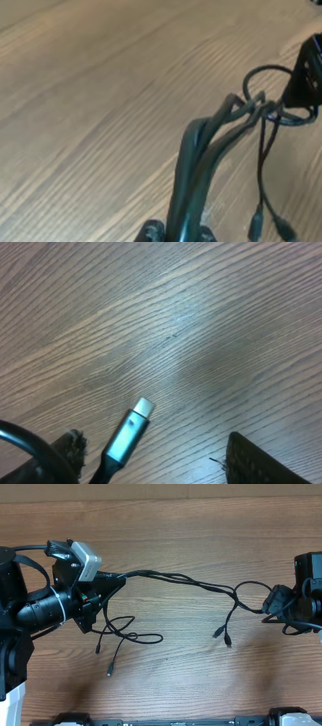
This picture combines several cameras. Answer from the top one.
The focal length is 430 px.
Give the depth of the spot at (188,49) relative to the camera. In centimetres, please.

The camera is 79.5 centimetres from the spot at (188,49).

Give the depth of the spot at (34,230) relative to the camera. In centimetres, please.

The camera is 53.4 centimetres from the spot at (34,230).

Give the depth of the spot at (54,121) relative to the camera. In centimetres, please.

The camera is 64.3 centimetres from the spot at (54,121).

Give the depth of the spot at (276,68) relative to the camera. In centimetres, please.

The camera is 77.7 centimetres from the spot at (276,68).

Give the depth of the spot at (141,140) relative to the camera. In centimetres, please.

The camera is 64.6 centimetres from the spot at (141,140).

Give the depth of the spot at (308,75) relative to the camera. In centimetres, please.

The camera is 41.2 centimetres from the spot at (308,75).

